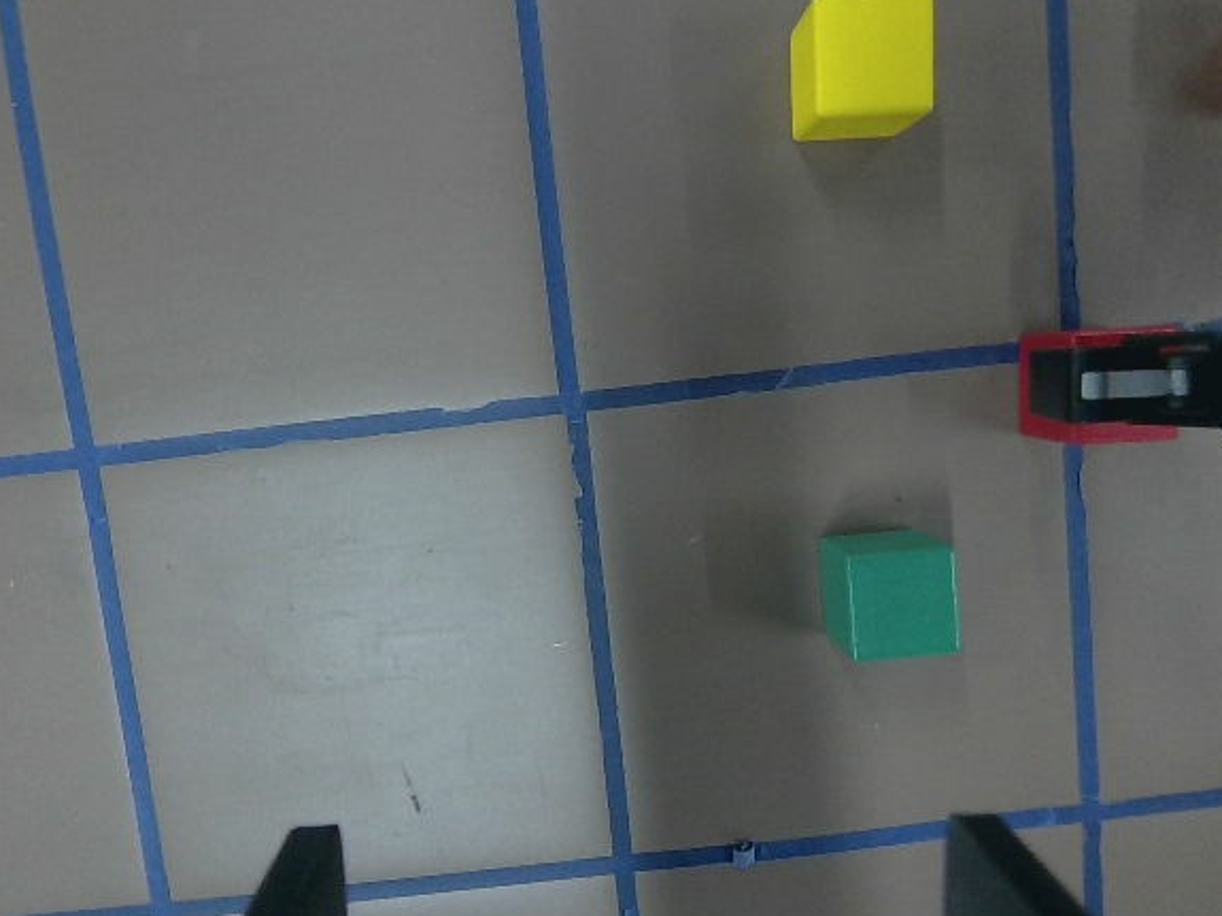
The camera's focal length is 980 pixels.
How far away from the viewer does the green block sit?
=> roughly 44 centimeters
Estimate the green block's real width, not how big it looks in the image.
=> roughly 6 centimeters
